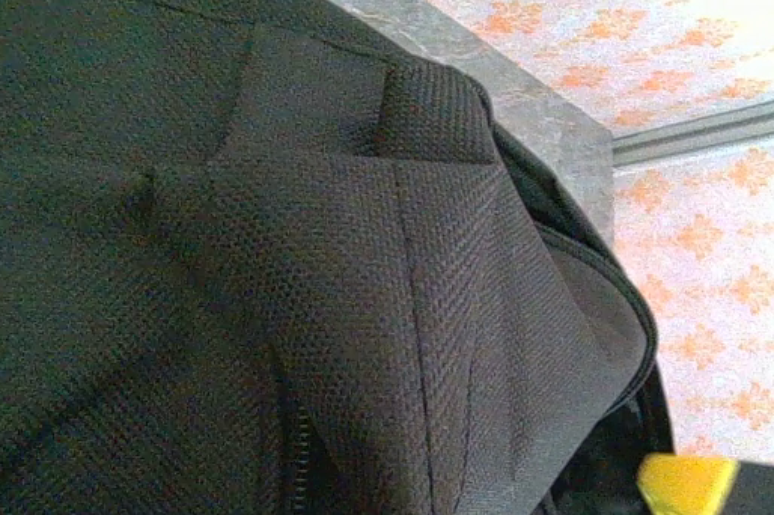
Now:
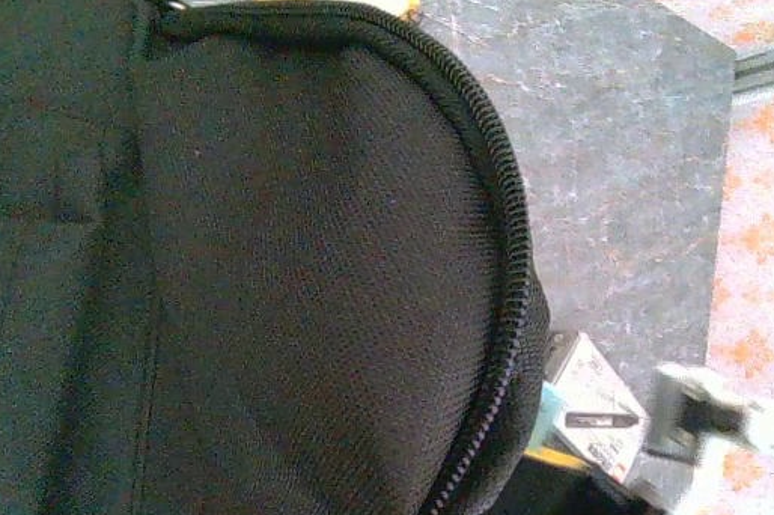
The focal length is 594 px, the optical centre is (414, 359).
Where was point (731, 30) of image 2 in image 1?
[611, 116]
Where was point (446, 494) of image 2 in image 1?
moved
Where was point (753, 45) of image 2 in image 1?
[627, 128]
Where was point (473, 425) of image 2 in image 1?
moved
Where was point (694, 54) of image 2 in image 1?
[584, 136]
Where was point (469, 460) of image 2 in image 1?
moved
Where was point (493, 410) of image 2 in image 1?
moved
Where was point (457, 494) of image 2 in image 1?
moved
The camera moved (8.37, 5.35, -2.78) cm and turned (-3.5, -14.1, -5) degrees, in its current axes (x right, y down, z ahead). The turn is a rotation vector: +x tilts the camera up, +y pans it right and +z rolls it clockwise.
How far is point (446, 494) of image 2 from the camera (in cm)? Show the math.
In image 1: it moved, so can't triangulate
Depth: about 8.9 cm
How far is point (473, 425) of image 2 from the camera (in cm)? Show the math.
In image 1: it moved, so can't triangulate
Depth: about 9.2 cm
